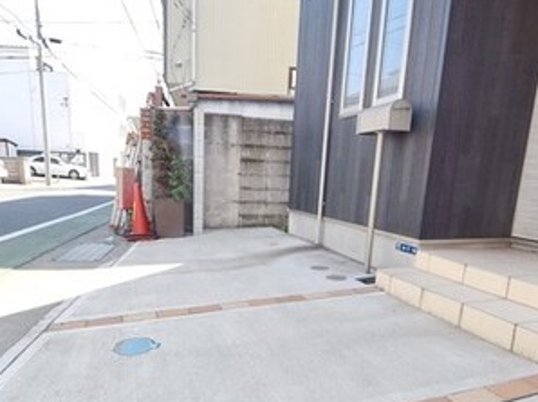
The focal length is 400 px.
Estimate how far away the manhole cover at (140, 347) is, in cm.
252.3
